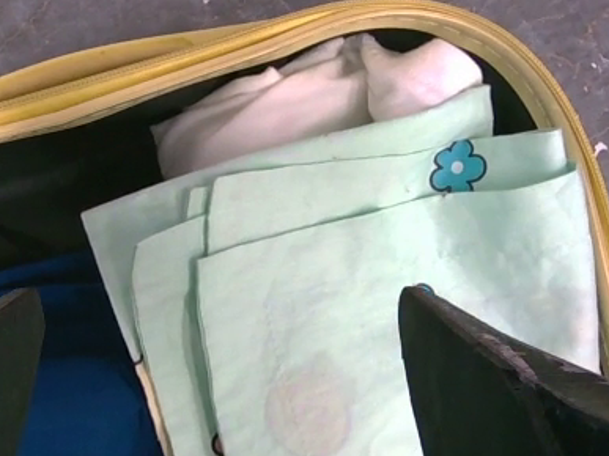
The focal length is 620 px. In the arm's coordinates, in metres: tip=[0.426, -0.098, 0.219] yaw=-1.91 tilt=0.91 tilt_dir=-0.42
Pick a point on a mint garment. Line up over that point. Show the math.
Mint garment: at (375, 299)
Spot straight below the gripper: (196, 275)
Error right in the image ≈ 0.075 m
Error up in the image ≈ -0.013 m
Image right, in the arm's axes = (cos(yaw), sin(yaw)) = (cos(-1.91), sin(-1.91)) = (-0.333, -0.943)
Image up, in the arm's axes = (-sin(yaw), cos(yaw)) = (0.943, -0.333)
Move = error right * image right + error up * image up = 0.075 * (-0.333, -0.943) + (-0.013) * (0.943, -0.333) = (-0.037, -0.066) m
Goal = tip + move = (0.426, -0.098) + (-0.037, -0.066) = (0.389, -0.164) m
Distance to move = sqrt((-0.037)^2 + (-0.066)^2) = 0.076 m
Already lined up (within 0.02 m)? 0.076 >= 0.02, so no
